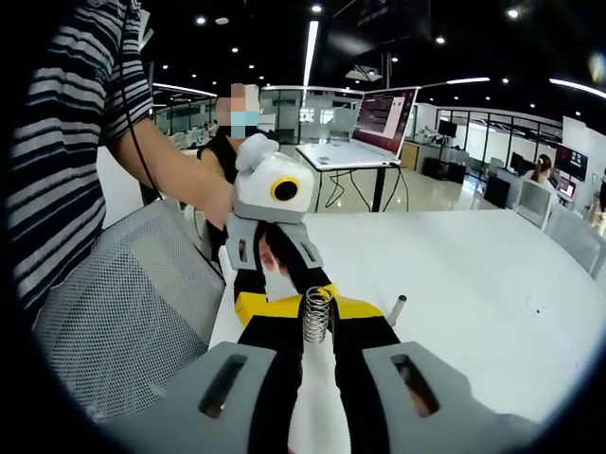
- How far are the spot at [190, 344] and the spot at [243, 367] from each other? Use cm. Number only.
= 23.4
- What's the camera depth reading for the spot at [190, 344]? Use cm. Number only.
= 19.2
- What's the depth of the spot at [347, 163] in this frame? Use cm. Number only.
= 56.1
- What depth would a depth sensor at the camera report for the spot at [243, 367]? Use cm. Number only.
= 4.9
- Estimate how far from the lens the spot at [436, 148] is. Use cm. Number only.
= 392.3
